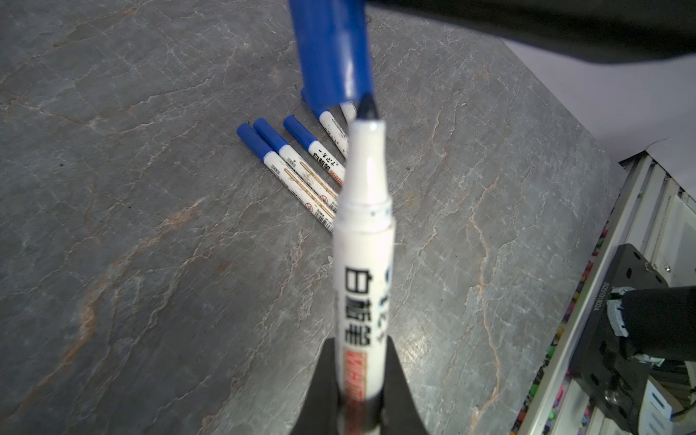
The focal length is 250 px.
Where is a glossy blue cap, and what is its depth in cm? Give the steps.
Position in the image: (301, 133)
Edge pixels: (285, 118), (310, 143)
Apparent size = √((310 − 285)² + (143 − 118)²) = 35 px
Actual size ≈ 3.3 cm
Depth = focal length × actual size / apparent size = 250 × 3.3 / 35 = 23.6 cm
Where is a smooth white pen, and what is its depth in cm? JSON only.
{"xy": [250, 136], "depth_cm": 21.4}
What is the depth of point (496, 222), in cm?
27.3
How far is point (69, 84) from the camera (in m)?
0.199
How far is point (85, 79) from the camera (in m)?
0.204
